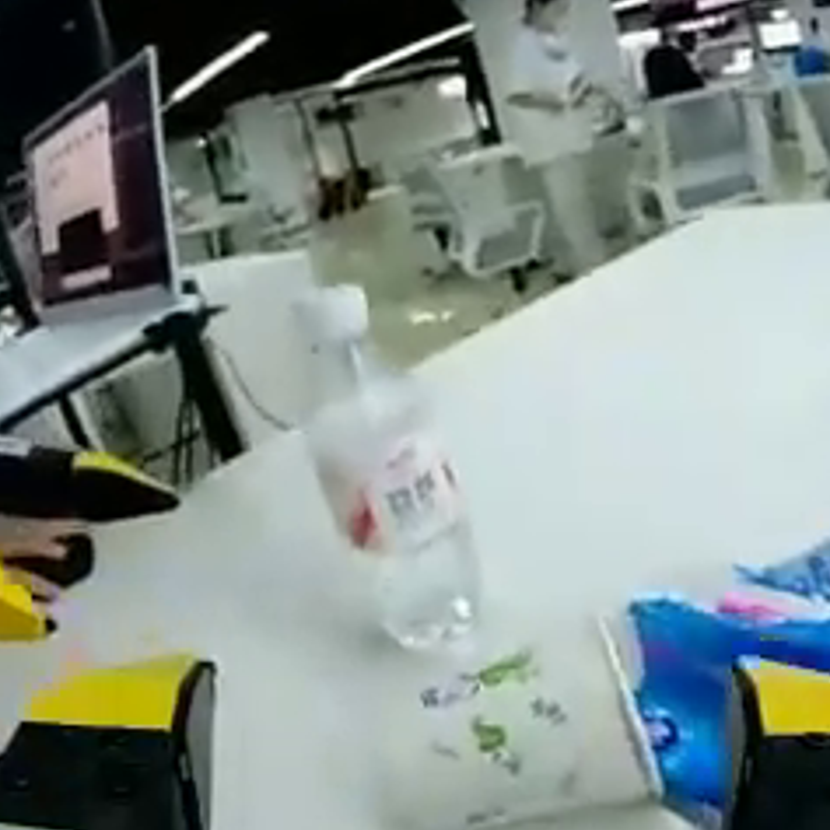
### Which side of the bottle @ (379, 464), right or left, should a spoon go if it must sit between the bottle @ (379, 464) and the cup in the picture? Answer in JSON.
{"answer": "right"}

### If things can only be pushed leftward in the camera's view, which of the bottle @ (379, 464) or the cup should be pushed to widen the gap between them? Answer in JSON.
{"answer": "the bottle"}

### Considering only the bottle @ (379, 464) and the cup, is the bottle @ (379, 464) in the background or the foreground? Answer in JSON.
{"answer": "the background"}

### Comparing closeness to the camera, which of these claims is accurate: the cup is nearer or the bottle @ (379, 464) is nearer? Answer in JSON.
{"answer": "the cup is nearer"}

